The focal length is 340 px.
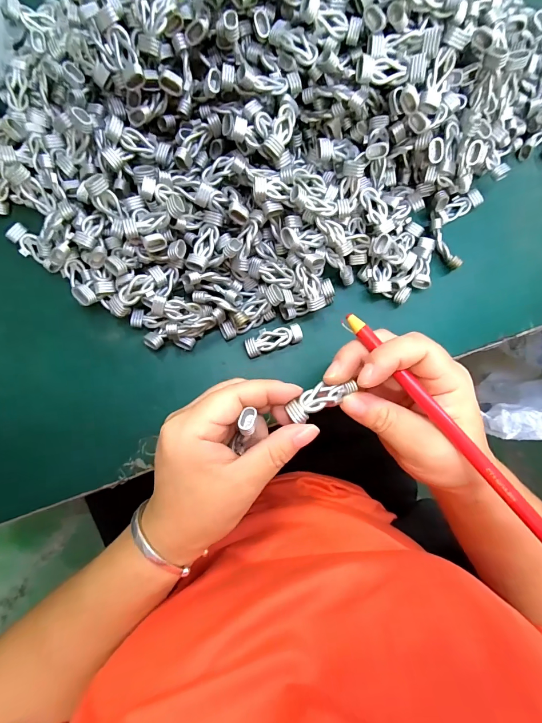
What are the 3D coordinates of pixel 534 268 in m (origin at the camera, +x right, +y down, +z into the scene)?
(0.235, -0.083, 0.305)

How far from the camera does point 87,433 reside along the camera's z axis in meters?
0.27

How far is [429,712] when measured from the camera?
0.14 m

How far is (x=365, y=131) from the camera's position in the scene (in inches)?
10.38

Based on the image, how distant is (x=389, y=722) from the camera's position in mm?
145

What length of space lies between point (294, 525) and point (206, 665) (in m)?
0.12

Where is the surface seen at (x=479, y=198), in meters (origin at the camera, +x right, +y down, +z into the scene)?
(0.178, -0.139, 0.294)

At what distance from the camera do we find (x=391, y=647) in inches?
6.69

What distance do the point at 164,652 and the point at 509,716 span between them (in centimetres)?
16.0

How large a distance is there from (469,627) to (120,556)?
19.0cm

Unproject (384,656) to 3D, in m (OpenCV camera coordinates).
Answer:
(0.055, 0.144, 0.167)

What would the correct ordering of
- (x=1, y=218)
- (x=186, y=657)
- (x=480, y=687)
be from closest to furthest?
(x=480, y=687)
(x=186, y=657)
(x=1, y=218)

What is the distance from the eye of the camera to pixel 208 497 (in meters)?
0.19

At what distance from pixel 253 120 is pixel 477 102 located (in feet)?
0.56

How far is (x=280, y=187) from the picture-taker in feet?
0.80

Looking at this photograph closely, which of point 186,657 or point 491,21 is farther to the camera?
point 491,21

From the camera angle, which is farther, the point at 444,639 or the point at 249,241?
the point at 249,241

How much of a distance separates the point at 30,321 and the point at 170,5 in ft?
0.77

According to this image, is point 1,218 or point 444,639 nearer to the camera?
point 444,639

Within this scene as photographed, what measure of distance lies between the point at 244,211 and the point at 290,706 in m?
0.28

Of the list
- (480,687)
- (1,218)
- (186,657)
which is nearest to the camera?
(480,687)

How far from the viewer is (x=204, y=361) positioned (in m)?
0.28

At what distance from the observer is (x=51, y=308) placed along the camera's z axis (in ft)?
0.87
